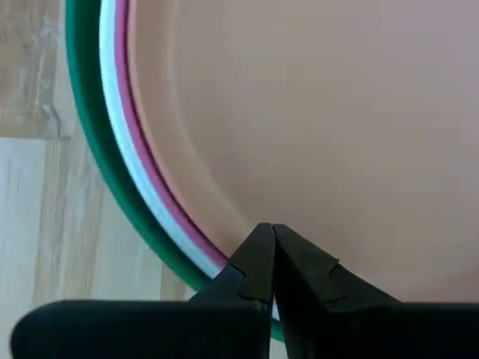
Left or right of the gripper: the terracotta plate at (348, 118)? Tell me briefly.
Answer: Hmm, right.
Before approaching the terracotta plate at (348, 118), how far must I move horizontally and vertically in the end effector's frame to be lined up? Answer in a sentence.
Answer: You'd move 30 mm right and 37 mm up.
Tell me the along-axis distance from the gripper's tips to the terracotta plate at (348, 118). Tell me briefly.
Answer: Close to 23 mm.
